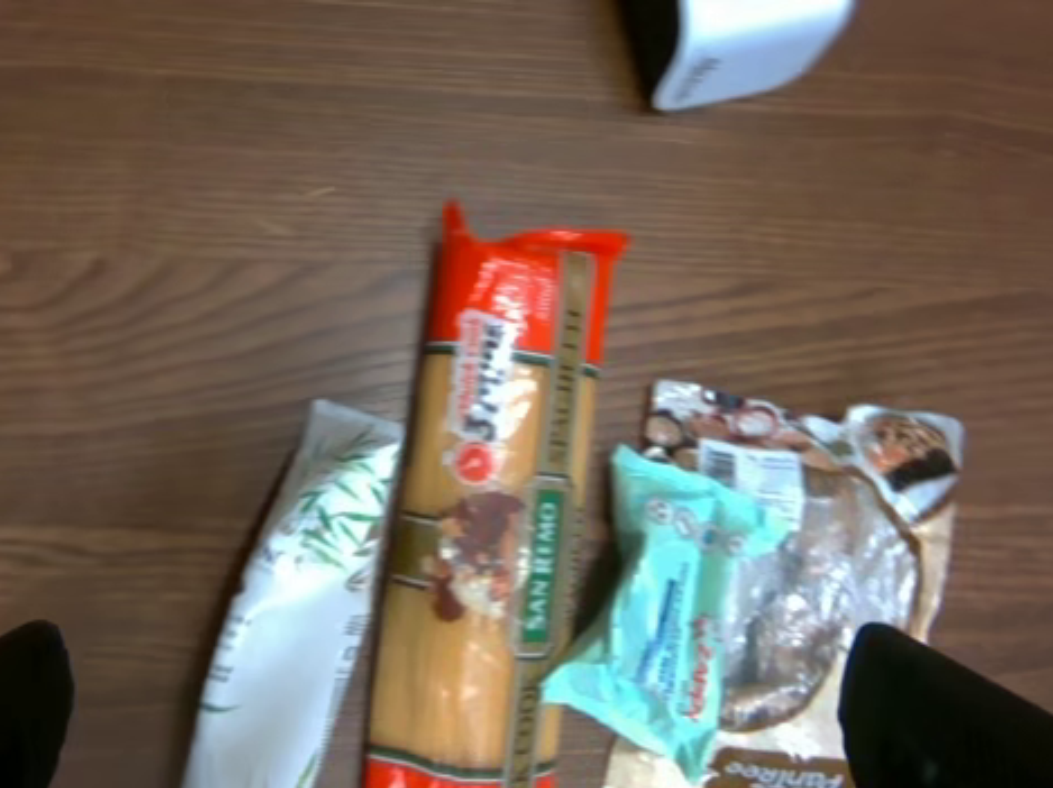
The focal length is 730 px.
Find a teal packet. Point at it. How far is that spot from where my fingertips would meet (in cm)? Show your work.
Where the fingertips would meet: at (437, 664), depth ≈ 9.5 cm
Teal packet: at (638, 672), depth ≈ 30.9 cm
Forward = object depth - fingertip depth = 30.9 - 9.5 = 21.4 cm
Right of the fingertips ≈ 8.3 cm
Down from the fingertips ≈ 7.9 cm
Total distance = √(forward² + right² + down²) = √(21.4² + 8.3² + 7.9²) = 24.3 cm
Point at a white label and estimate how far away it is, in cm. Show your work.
Position in the image: (760, 472)
Edge pixels: (715, 441), (805, 499)
Apparent size = √((805 - 715)² + (499 - 441)²) = 107 px
Physical size ≈ 5.0 cm
Depth = focal length · physical size / apparent size = 730 · 5.0 / 107 = 34.1 cm
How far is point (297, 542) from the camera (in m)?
0.286
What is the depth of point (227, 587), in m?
0.331
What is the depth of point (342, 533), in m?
0.286
